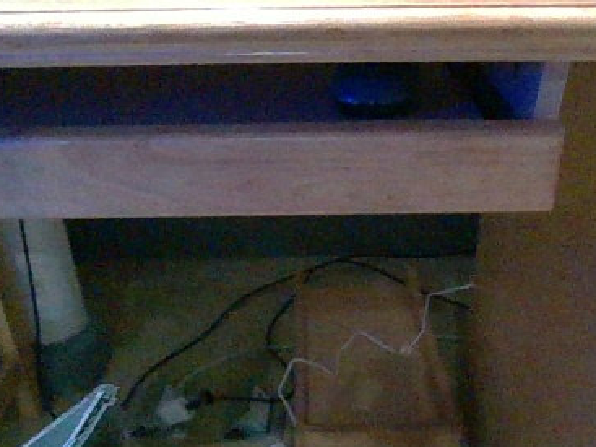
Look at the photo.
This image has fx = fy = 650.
The mouse @ 375,90: how far in front of the fingers, along the direction the hand points?
Answer:
29.0 cm.
Gripper aimed at the mouse @ 375,90, within 1 cm?
Answer:
No.
